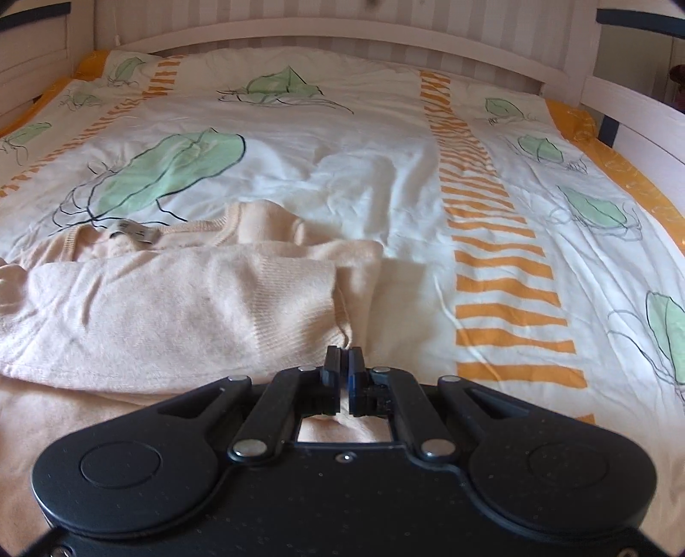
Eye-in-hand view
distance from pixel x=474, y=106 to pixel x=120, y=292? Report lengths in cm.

About 94.2 centimetres, straight-line.

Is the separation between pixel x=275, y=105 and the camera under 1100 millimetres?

Yes

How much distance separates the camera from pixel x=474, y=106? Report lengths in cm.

Maybe 77.2 centimetres.

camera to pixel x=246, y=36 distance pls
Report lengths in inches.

31.2 inches, roughly.

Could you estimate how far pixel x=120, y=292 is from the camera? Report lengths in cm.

That's 17.7 centimetres.

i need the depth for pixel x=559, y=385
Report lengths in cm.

16.2 centimetres, roughly.

